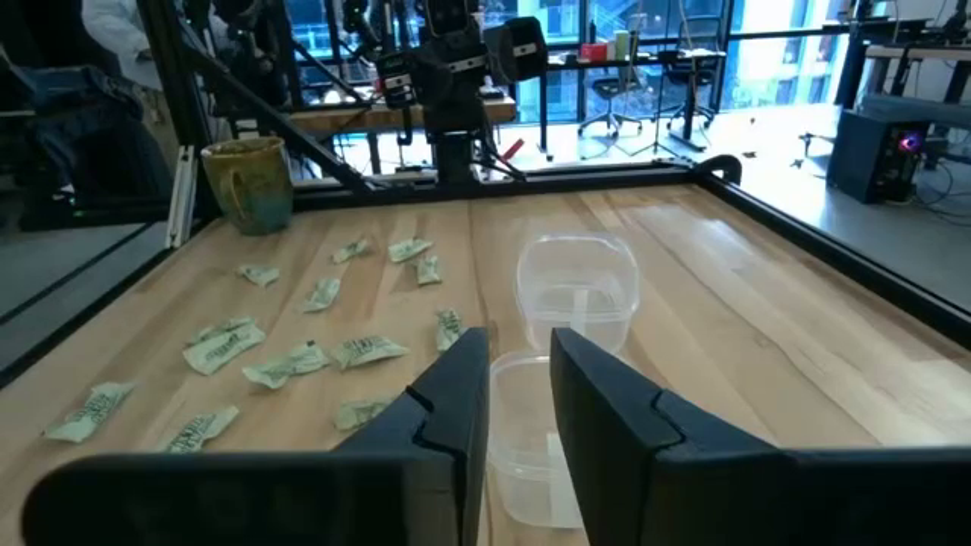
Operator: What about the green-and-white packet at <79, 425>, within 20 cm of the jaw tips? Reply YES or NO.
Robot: NO.
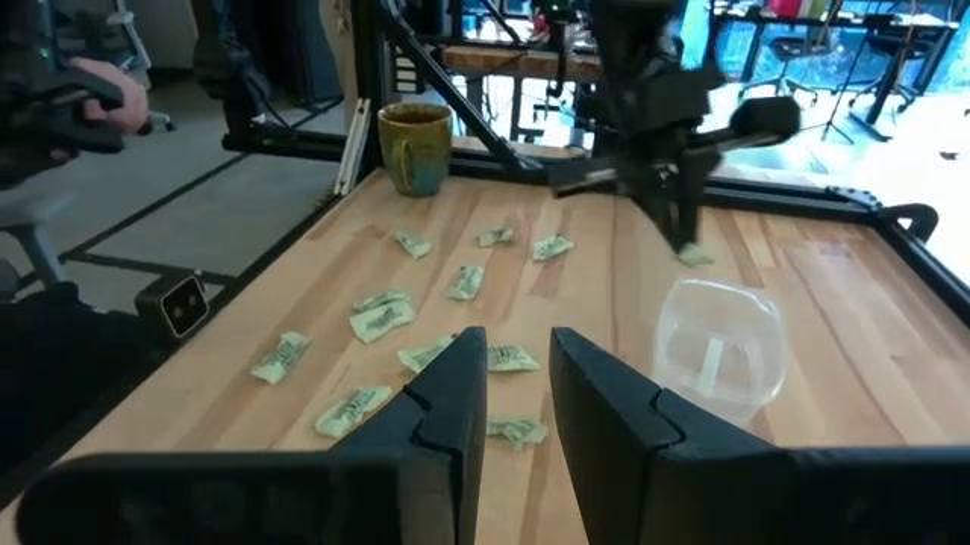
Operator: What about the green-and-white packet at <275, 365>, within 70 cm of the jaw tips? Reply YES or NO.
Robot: YES.
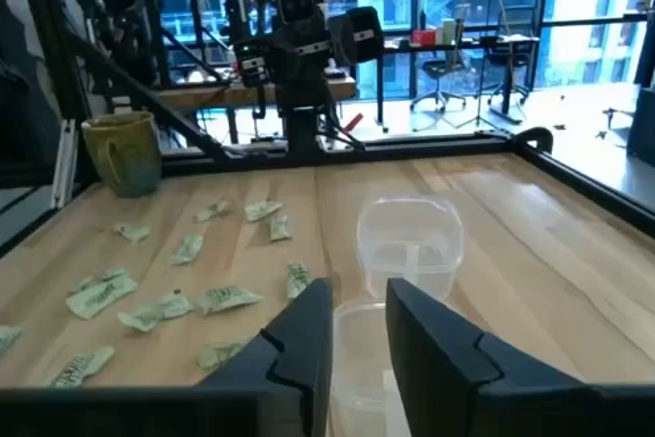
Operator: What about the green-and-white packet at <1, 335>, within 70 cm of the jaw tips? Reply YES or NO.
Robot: YES.
